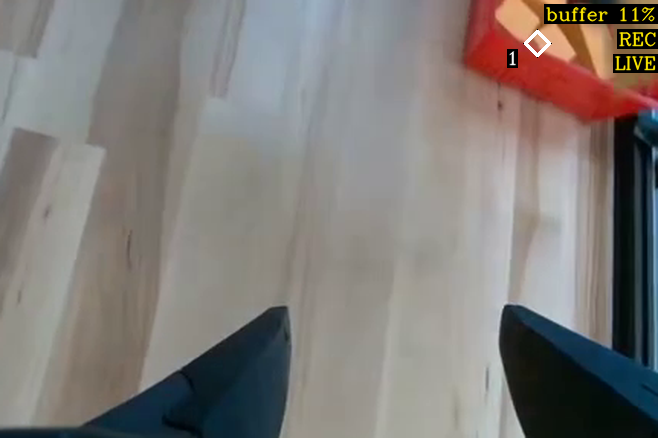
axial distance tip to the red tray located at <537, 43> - 28.3 centimetres.
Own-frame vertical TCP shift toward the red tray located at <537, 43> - Up.
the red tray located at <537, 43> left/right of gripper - Right.
